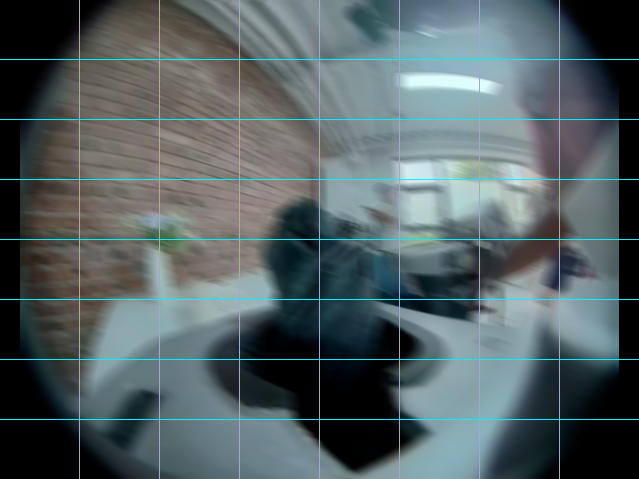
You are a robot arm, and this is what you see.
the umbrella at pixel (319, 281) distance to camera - 72mm
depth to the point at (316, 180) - 1718mm
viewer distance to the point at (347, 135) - 2057mm
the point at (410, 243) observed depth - 2673mm
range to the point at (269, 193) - 1026mm
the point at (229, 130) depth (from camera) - 659mm
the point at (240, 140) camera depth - 747mm
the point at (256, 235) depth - 919mm
